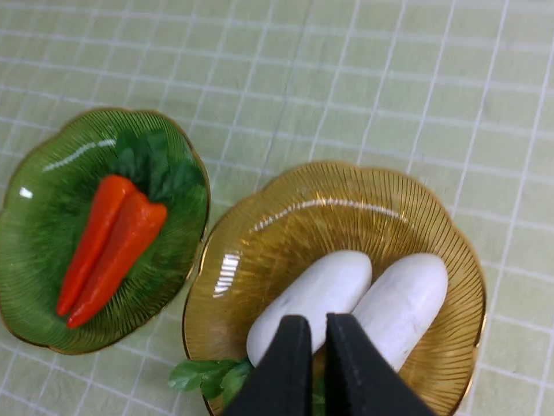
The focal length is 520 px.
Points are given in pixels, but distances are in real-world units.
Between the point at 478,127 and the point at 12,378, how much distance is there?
0.509 m

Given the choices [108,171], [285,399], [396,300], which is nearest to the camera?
[285,399]

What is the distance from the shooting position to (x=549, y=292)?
1.309 ft

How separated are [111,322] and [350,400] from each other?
467 millimetres

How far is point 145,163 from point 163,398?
0.732 ft

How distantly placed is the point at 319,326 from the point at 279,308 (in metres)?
0.035

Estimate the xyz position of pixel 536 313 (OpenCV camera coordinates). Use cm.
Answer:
(20.1, 8.2, 39.7)

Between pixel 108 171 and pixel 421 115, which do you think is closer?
pixel 421 115

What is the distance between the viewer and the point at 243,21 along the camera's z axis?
1.905 ft

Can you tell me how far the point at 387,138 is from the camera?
48.1cm

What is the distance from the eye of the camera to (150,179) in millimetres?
524

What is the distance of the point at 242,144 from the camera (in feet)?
1.747

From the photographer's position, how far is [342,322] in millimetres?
108

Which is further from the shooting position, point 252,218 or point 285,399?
point 252,218

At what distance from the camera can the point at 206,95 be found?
0.567 m

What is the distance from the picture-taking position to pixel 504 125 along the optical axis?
448 millimetres

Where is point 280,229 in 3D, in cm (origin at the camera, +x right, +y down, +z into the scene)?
(0.3, 1.9, 46.8)

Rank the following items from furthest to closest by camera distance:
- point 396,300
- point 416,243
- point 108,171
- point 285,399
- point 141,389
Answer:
point 108,171, point 141,389, point 416,243, point 396,300, point 285,399

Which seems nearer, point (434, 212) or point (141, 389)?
point (434, 212)

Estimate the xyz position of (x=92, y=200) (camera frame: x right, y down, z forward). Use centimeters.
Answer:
(-19.8, -0.8, 57.1)

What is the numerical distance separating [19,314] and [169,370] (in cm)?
16.5

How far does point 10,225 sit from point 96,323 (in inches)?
5.81

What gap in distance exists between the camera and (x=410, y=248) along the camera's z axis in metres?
0.435
